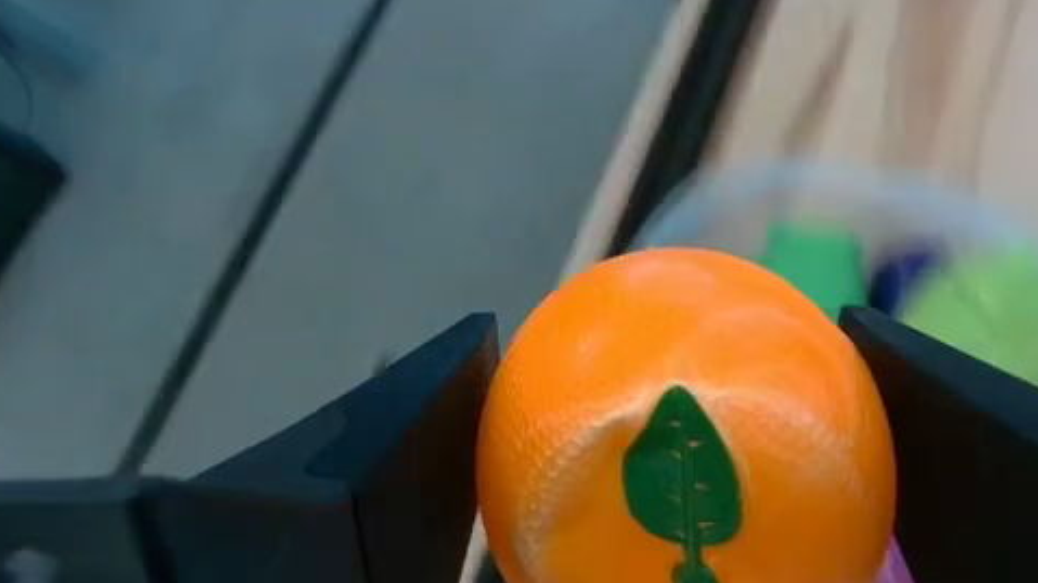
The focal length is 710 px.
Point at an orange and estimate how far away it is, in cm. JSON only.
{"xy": [685, 451], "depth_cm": 7.3}
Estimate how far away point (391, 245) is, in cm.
148.7
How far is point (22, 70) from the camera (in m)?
2.51
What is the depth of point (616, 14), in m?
1.50
